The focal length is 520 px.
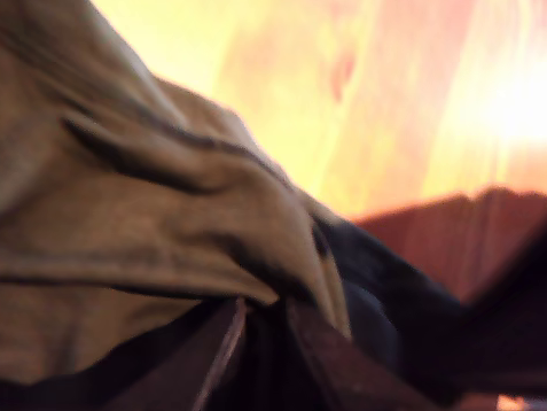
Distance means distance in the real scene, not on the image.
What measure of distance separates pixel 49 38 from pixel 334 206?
102mm

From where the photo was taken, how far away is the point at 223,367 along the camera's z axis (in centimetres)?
9.8

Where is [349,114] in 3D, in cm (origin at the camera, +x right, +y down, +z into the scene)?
(2.7, -3.3, 18.6)

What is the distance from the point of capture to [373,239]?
0.177 meters

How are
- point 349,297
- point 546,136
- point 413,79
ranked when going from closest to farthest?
point 349,297, point 413,79, point 546,136

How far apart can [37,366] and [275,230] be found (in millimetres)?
65

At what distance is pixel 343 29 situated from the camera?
0.187 meters

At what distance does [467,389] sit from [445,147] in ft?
0.314

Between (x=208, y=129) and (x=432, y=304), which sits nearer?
(x=208, y=129)

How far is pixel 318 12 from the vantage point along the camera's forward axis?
7.14 inches

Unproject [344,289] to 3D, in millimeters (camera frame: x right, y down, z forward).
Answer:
(22, 27, 165)

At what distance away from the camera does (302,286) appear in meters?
0.134

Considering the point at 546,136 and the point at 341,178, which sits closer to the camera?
the point at 341,178

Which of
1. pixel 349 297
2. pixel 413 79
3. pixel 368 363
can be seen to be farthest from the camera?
pixel 413 79

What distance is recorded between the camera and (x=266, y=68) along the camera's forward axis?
6.65 inches

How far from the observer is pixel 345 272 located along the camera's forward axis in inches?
6.65

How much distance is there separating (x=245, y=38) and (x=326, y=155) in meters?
0.047

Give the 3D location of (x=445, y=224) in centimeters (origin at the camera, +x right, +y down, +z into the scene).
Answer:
(6.8, 0.7, 20.8)

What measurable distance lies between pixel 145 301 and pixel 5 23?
7.6 centimetres

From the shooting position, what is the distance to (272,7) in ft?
0.562

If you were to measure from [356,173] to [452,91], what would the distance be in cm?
6.4

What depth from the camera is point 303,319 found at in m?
0.113

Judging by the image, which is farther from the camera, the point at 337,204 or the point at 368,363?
the point at 337,204
